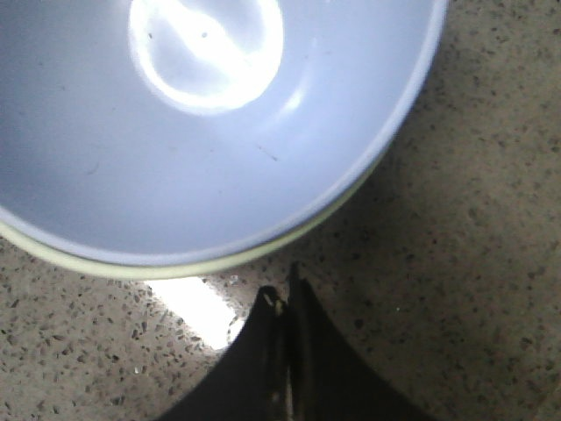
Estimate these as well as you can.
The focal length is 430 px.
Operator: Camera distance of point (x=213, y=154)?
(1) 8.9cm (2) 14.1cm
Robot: 2
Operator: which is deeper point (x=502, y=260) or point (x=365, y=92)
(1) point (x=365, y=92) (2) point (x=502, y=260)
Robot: 2
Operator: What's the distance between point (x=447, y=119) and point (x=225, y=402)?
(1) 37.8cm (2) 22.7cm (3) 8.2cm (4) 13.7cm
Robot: 4
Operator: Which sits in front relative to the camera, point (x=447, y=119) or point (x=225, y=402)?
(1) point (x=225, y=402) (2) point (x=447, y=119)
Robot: 1
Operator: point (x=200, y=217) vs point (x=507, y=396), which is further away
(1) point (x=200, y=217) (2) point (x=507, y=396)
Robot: 2
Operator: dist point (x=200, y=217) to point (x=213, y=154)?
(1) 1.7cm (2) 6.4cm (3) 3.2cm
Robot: 3
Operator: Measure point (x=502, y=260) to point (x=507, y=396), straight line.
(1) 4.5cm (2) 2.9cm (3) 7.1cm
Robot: 1
